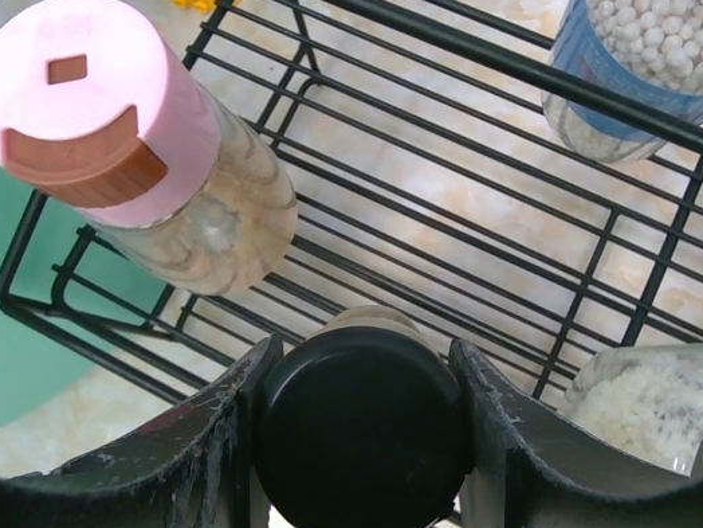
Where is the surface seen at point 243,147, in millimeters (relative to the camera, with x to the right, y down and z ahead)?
(-32, -35, 177)

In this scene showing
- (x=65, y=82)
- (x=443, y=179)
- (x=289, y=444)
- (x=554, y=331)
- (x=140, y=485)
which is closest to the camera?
(x=140, y=485)

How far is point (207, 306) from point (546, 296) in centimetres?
21.4

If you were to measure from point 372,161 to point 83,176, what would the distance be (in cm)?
27.1

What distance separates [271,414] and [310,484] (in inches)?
0.56

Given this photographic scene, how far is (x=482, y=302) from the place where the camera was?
14.04 inches

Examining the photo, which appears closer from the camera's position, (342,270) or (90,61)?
(90,61)

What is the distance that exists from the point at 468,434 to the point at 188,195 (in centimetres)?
9.3

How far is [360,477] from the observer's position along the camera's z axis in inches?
4.06

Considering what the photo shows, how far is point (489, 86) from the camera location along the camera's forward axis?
0.384 metres

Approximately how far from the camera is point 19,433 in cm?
37.5

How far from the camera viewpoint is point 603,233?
13.96 inches

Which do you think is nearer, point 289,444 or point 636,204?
point 289,444

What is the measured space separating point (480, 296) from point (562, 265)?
0.054 metres

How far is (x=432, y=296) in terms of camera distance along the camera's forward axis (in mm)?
361

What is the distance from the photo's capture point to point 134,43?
0.131 meters

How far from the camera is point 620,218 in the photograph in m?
0.359

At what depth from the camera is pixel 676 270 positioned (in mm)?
346

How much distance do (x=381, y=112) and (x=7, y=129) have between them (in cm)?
28.7

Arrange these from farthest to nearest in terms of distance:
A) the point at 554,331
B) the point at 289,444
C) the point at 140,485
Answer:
the point at 554,331 → the point at 289,444 → the point at 140,485

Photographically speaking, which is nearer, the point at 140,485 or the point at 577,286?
the point at 140,485

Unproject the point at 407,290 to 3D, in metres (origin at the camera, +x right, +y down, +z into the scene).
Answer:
(0.035, 0.017, 0.363)

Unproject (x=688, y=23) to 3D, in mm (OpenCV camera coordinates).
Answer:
(69, -49, 114)
